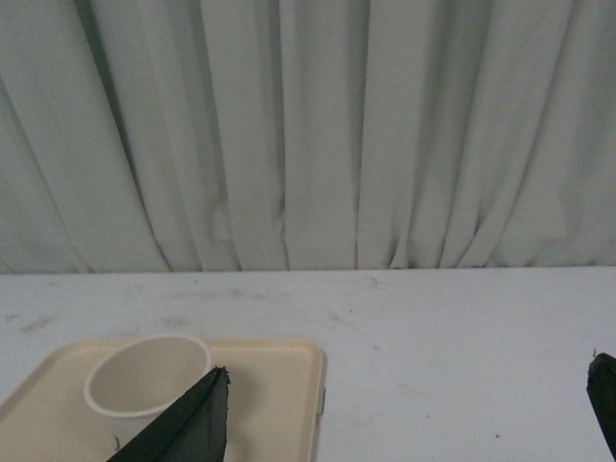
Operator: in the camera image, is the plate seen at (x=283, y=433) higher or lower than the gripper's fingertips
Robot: lower
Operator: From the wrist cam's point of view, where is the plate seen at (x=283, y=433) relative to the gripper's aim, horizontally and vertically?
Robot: left 2.9 inches / down 10.2 inches
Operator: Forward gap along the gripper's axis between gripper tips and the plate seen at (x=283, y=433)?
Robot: 7.8 inches
